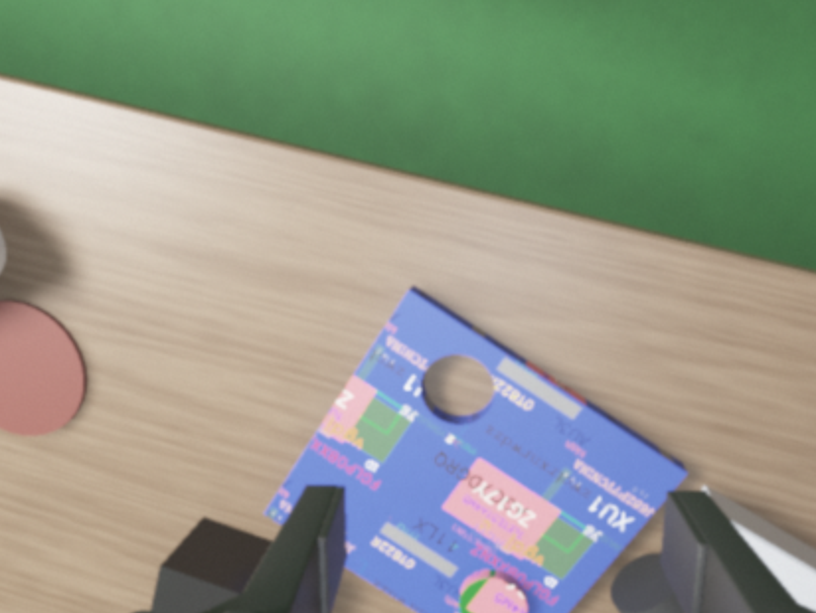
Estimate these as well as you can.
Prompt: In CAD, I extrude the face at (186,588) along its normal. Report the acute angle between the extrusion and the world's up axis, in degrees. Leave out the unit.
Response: 1

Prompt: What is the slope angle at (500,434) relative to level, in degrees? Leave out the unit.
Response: 0

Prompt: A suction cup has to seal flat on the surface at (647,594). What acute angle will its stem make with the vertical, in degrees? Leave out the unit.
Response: 90

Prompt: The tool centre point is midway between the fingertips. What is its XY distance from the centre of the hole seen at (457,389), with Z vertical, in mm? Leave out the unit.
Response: 63

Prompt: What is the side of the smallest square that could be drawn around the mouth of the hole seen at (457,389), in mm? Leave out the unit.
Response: 42

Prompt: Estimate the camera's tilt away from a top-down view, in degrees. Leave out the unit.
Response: 18

